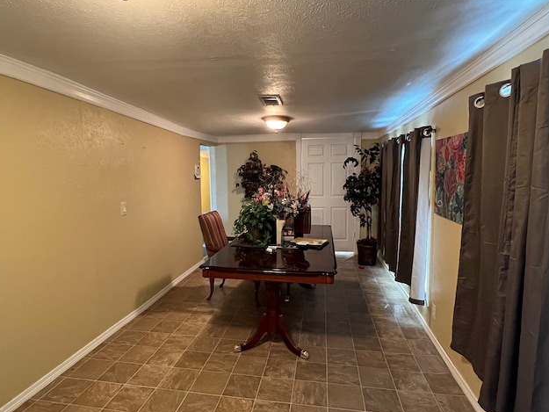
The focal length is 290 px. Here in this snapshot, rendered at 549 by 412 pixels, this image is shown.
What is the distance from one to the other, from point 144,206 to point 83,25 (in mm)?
2133

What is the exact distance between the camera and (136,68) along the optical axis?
1.86m

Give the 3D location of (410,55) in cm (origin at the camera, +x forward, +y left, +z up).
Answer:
(172, -80, 88)

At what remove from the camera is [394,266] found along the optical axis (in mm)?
3337

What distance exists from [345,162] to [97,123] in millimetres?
3682

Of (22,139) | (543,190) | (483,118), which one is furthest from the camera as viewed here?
(22,139)

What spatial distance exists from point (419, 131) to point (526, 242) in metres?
1.66

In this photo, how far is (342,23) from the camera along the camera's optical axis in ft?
4.39

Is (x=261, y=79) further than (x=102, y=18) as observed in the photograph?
Yes

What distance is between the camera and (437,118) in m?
2.49

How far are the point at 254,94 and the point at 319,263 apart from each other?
1.51m

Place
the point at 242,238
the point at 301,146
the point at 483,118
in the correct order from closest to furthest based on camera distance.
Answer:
the point at 483,118 → the point at 242,238 → the point at 301,146

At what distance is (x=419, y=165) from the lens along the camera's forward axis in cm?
268

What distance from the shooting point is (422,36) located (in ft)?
4.85

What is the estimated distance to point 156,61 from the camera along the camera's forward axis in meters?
1.74

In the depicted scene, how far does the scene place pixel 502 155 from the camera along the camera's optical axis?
4.77 ft

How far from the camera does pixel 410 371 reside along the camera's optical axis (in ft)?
7.09

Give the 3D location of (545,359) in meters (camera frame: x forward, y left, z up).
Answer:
(1.15, -1.06, -0.60)

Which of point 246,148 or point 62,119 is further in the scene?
point 246,148

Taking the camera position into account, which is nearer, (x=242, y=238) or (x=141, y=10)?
(x=141, y=10)

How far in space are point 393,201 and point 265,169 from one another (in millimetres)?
2477

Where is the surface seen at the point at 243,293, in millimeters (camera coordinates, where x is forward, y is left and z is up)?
(3591, 378, -1077)

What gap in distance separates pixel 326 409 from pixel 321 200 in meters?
3.77
